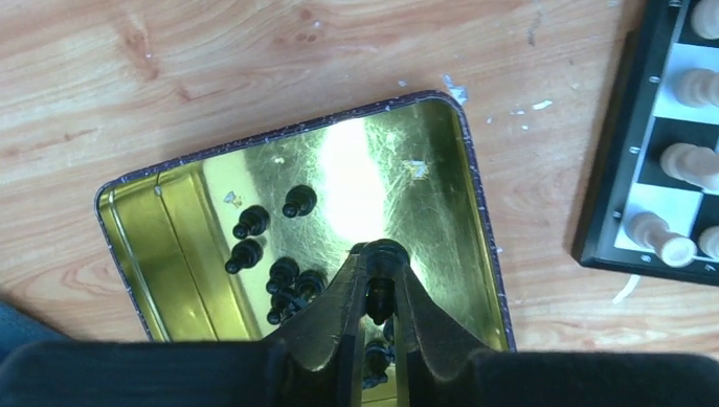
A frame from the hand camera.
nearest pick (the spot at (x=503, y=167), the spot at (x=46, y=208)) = The spot at (x=503, y=167).
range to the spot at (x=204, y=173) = 25cm.
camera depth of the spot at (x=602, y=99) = 21cm.
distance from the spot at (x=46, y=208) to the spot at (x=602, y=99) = 31cm.
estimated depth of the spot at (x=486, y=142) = 23cm.
